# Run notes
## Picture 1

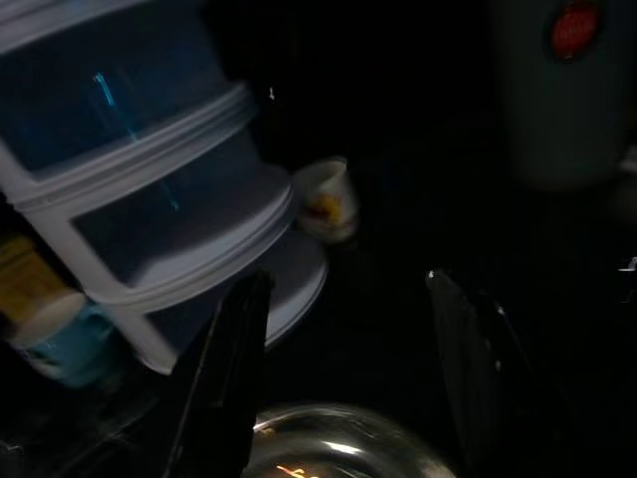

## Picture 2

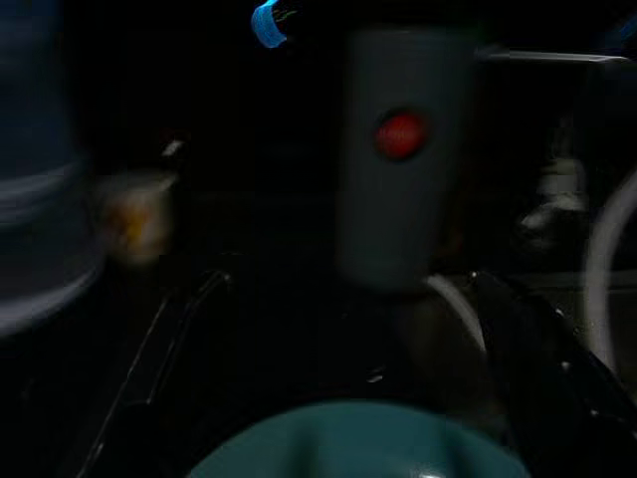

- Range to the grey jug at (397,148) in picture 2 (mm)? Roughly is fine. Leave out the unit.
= 367
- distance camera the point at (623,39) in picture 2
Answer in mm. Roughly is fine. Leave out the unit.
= 449
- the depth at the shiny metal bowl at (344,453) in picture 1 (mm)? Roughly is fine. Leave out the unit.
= 224
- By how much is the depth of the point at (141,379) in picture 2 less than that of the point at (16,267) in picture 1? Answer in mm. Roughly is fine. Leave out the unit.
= 417
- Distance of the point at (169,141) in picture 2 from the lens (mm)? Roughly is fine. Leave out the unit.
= 478
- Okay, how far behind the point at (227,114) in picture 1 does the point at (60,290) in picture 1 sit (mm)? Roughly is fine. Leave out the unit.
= 169
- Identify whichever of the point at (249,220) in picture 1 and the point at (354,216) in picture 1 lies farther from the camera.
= point at (354,216) in picture 1
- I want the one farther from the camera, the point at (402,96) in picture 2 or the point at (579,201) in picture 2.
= point at (579,201) in picture 2
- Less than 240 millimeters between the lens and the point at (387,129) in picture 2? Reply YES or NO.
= NO
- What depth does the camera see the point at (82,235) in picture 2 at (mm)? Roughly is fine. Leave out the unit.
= 382
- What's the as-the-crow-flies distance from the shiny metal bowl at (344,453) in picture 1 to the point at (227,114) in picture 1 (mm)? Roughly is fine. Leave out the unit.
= 272
